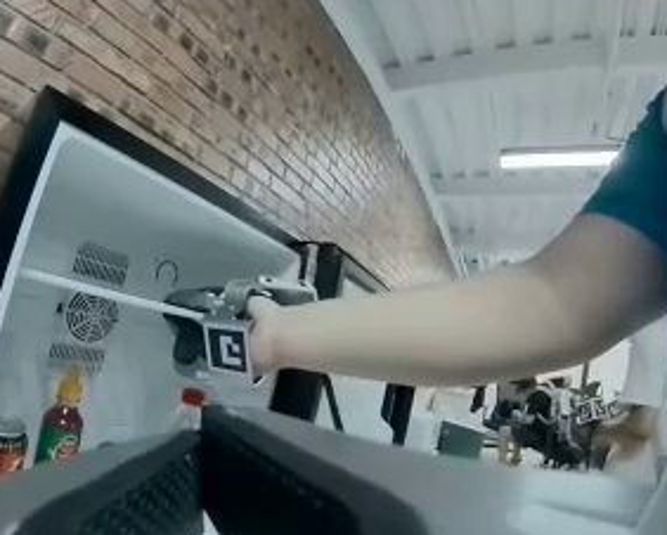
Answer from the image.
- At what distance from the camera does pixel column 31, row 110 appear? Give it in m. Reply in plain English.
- The camera sees pixel column 31, row 110 at a depth of 0.170 m.
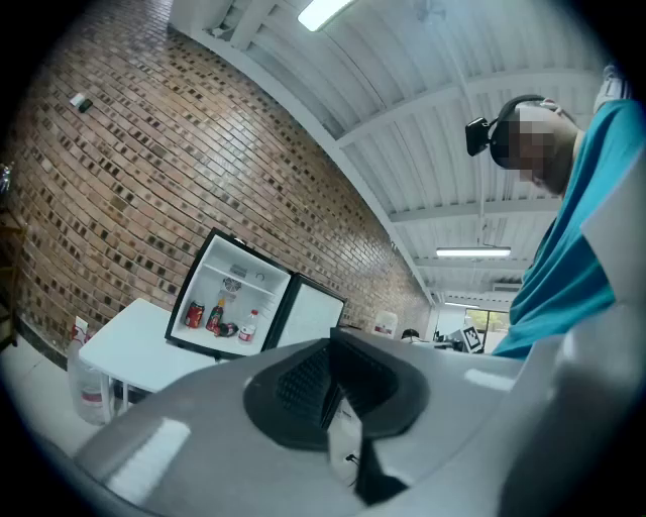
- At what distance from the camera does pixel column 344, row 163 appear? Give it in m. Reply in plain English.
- The camera sees pixel column 344, row 163 at a depth of 1.466 m.
